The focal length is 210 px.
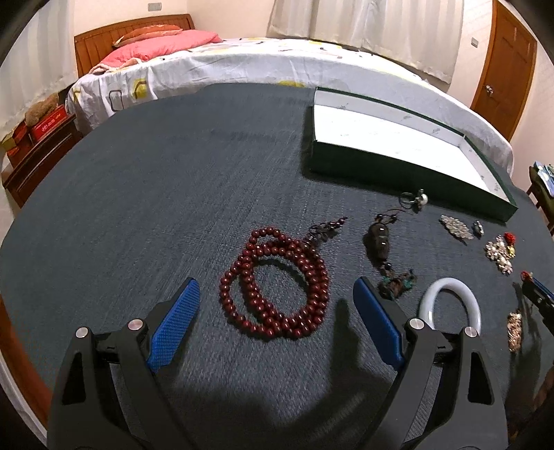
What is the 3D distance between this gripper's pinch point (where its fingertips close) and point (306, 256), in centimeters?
2.6

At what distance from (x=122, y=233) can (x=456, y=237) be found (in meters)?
0.314

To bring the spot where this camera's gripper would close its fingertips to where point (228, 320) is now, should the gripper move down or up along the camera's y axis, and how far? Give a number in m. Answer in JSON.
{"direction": "down", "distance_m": 0.022}

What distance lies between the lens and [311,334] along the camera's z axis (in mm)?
110

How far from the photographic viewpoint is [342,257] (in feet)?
0.474

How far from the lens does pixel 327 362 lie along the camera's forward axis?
0.100 m

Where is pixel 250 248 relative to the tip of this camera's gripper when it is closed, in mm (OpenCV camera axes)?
(-17, -19, 1)

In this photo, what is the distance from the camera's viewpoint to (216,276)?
5.15 inches

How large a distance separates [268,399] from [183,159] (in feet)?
0.743

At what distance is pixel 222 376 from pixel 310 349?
0.052 m

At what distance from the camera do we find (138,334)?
0.061 meters

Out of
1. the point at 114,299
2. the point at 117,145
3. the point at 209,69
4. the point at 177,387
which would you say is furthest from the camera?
the point at 209,69

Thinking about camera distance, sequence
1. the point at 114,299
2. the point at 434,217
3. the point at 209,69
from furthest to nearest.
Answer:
the point at 209,69 → the point at 434,217 → the point at 114,299

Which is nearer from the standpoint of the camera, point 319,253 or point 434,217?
point 319,253

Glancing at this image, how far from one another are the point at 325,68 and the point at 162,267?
0.582m

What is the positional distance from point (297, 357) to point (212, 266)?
7.8 cm

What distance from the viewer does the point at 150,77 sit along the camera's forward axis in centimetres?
52.2

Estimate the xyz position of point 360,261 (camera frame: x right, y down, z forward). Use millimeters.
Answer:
(59, 27, 143)

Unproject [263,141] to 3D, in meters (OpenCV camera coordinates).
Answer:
(-0.016, -0.095, 0.233)

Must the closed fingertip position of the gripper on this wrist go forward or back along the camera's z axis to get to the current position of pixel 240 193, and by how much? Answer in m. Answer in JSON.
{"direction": "forward", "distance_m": 0.047}

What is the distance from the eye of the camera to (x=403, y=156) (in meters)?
0.239

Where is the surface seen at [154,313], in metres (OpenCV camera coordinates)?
(-0.054, 0.039, 0.077)

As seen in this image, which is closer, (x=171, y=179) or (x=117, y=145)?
(x=171, y=179)

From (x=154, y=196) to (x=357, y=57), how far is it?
0.966 m

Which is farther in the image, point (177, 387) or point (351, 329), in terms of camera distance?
point (351, 329)

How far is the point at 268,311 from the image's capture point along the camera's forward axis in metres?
0.114

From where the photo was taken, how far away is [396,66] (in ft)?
3.133
